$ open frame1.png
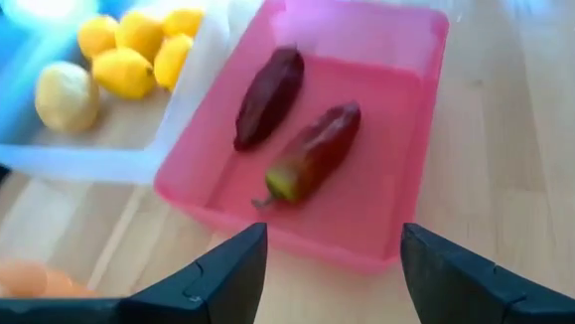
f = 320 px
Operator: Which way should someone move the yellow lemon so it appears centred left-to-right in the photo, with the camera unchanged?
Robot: right
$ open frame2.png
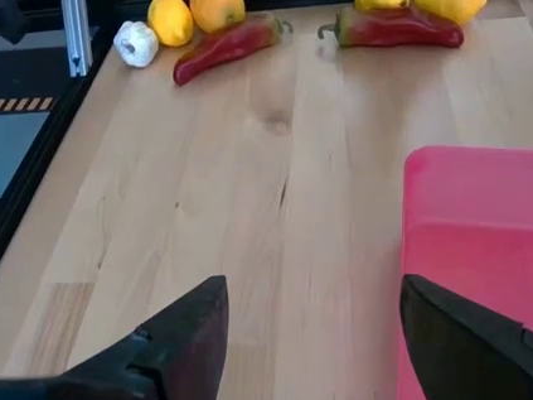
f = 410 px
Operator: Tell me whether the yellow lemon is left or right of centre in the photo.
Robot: left
